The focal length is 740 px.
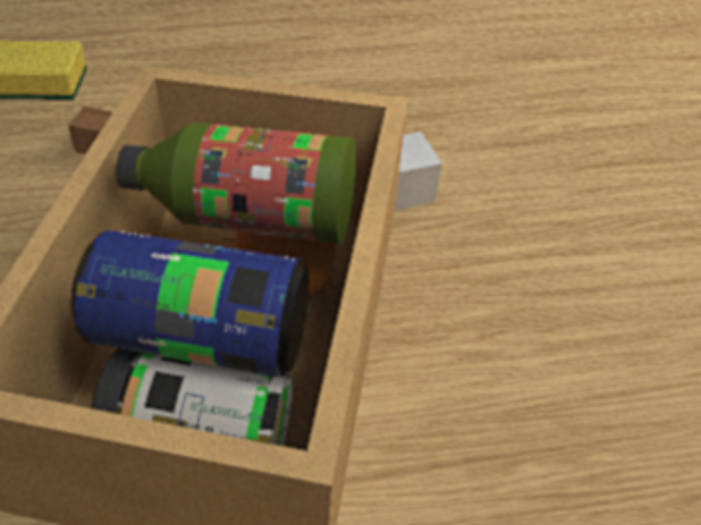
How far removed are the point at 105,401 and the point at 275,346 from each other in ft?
0.350

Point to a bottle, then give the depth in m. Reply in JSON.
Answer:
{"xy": [247, 180], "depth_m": 0.443}

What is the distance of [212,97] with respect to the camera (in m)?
0.544

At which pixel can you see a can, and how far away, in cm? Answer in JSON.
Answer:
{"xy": [192, 302], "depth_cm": 38.6}

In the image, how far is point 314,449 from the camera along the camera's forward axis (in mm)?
344

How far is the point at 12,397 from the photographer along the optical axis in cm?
35.2

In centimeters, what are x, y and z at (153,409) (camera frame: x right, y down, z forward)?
(-10.9, 8.1, 40.4)

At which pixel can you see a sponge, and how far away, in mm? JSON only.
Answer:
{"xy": [32, 70], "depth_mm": 692}

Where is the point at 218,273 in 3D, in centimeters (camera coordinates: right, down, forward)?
(-7.1, 0.6, 39.1)

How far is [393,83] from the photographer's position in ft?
2.480

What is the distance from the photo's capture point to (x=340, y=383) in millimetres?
368

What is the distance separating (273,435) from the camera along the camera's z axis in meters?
0.415

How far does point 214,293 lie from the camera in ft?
1.267

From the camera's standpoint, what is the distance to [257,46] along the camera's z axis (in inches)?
31.27
